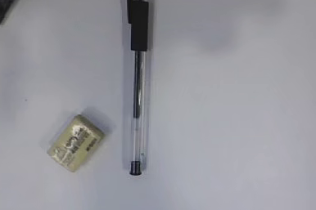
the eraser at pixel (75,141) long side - 3 cm.
